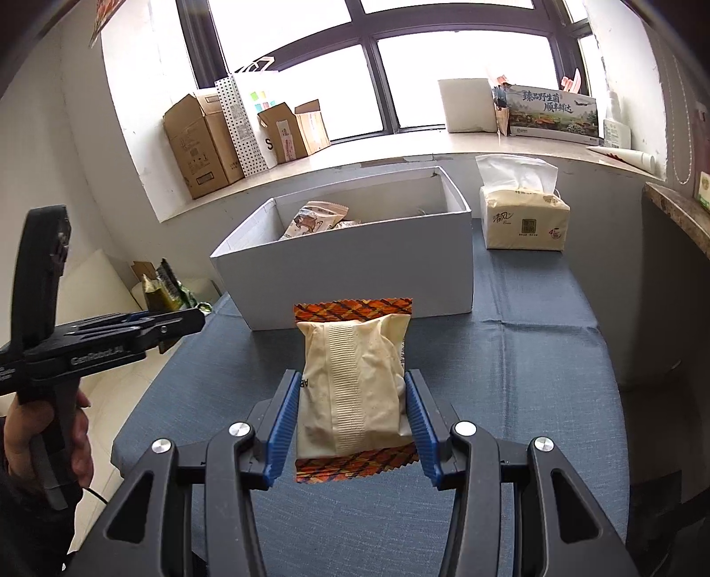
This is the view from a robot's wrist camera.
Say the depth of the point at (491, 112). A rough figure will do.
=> Its depth is about 22 inches.
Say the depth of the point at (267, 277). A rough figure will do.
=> Its depth is about 12 inches.
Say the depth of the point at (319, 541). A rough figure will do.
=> Its depth is about 6 inches.
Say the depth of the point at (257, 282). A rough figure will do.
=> Its depth is about 12 inches.
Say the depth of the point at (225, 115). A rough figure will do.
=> Its depth is about 27 inches.
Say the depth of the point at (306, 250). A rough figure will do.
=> Its depth is about 10 inches.
